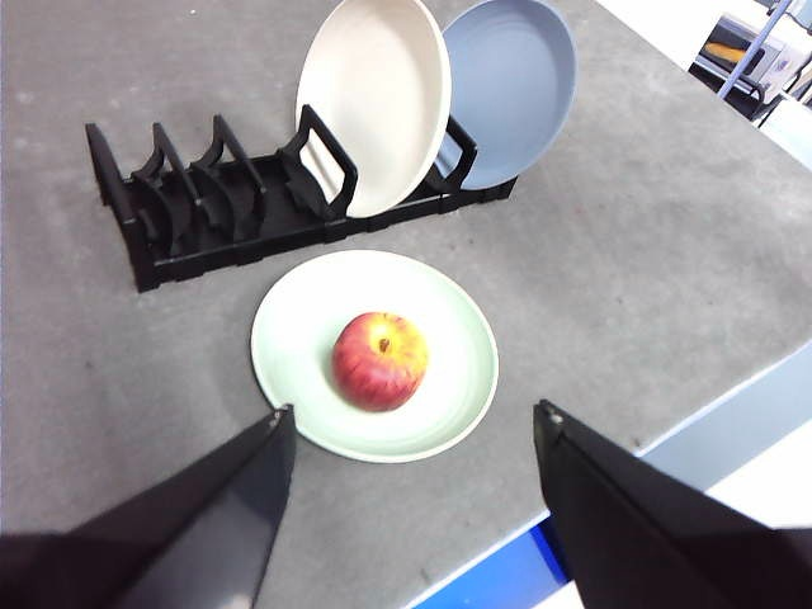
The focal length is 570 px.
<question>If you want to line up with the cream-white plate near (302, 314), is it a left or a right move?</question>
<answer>Left.</answer>
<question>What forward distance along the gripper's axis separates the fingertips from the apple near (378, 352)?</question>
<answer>10.1 in.</answer>
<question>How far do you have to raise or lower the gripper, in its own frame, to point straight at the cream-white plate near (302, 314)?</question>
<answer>Down by 4.1 in.</answer>
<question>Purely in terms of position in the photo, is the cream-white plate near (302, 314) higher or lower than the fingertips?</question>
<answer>Higher.</answer>
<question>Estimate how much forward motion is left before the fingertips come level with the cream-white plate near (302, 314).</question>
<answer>13.2 in.</answer>
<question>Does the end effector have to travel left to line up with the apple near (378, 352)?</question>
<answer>Yes.</answer>
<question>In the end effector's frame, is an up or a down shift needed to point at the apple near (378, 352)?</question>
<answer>Down.</answer>
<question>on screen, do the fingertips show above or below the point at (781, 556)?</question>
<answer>Above.</answer>
